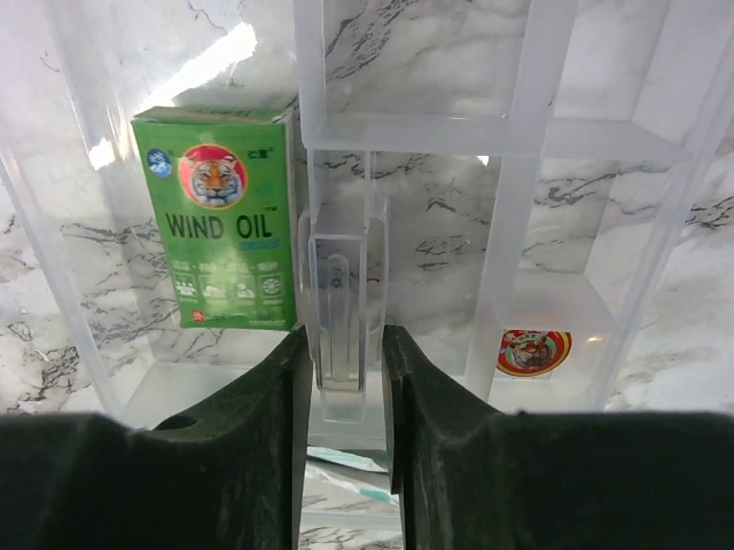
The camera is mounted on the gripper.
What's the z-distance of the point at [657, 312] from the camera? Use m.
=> The depth is 0.144 m.
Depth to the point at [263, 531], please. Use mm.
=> It's 72 mm away.
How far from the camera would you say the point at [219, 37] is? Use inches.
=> Around 4.2 in.
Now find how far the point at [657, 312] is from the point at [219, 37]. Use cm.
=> Around 15.1 cm.
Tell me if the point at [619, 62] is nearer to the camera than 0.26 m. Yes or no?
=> yes
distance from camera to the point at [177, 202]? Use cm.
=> Somewhere near 11.6 cm.
